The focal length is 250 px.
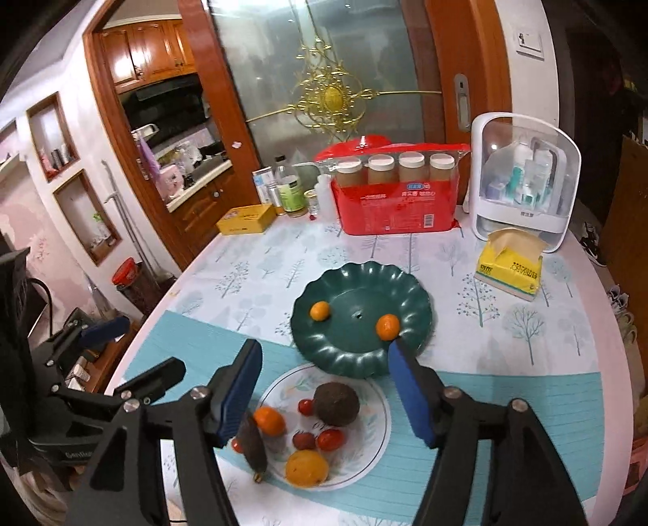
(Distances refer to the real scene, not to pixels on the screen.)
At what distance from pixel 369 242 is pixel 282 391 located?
381 mm

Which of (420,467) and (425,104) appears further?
(425,104)

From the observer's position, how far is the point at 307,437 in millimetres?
272

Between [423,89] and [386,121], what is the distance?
5.70 inches

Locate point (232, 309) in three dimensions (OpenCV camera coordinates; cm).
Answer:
(-20.2, 6.8, 51.0)

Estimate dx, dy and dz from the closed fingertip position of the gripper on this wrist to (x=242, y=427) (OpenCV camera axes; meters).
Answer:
(-0.110, 0.159, 0.141)

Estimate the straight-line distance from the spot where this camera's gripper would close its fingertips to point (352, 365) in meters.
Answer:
0.246

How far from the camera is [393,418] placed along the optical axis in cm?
29.0

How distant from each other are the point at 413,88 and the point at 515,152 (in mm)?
307

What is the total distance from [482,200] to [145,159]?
1.525m

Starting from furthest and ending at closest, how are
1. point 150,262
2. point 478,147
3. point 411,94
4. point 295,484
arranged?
point 150,262 > point 411,94 > point 478,147 > point 295,484

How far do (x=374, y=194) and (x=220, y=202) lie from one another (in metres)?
1.486

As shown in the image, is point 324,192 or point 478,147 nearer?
point 478,147

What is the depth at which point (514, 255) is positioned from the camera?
1.164ft

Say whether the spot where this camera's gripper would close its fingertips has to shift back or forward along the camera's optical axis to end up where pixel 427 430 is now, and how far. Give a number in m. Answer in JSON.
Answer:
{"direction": "back", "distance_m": 0.060}

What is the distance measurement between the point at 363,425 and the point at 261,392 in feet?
0.553

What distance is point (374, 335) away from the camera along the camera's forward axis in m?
0.388

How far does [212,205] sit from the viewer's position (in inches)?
61.98

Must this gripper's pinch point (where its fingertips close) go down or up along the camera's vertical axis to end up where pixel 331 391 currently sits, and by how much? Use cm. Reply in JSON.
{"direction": "down", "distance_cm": 10.6}

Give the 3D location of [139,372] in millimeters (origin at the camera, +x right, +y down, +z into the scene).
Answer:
(-434, 220, 425)

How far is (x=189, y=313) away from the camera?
53.3cm

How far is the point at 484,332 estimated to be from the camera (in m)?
0.342

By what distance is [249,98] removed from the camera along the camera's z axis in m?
0.594

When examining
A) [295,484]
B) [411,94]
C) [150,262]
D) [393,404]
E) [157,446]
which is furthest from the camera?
[150,262]

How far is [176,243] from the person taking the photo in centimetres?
127.2

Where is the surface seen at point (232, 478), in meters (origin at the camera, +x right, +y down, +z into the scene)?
(-0.136, 0.294, 0.254)

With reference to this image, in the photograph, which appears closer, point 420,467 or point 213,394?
point 213,394
